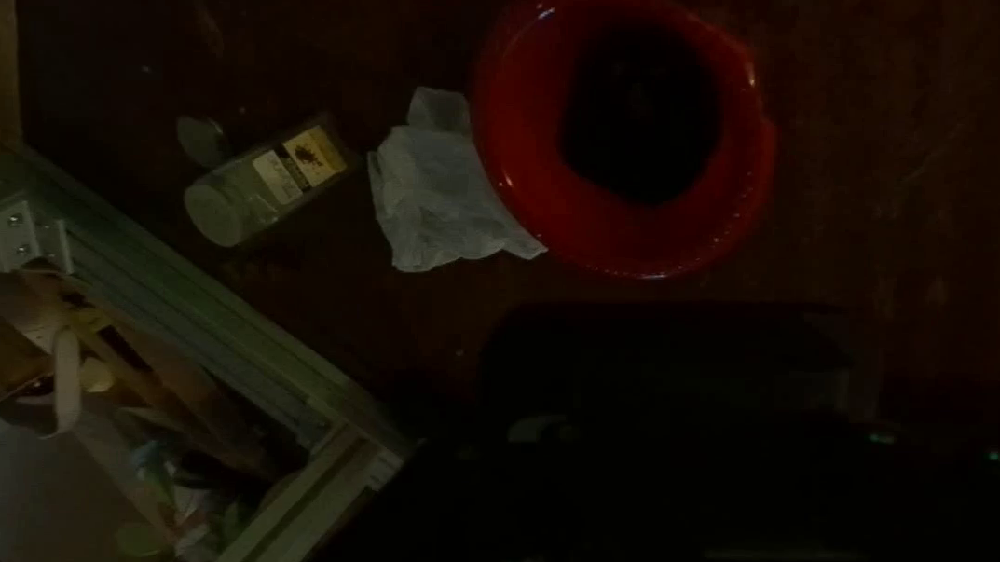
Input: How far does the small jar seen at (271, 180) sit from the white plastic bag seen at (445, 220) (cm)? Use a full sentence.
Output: The small jar seen at (271, 180) lies at a distance from the white plastic bag seen at (445, 220) of about 10.6 cm.
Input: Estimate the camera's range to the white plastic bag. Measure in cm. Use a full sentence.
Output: The z-distance from the camera to the white plastic bag is 44.8 cm.
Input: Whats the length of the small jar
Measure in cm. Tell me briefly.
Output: The estimated length of the small jar is 10.1 cm.
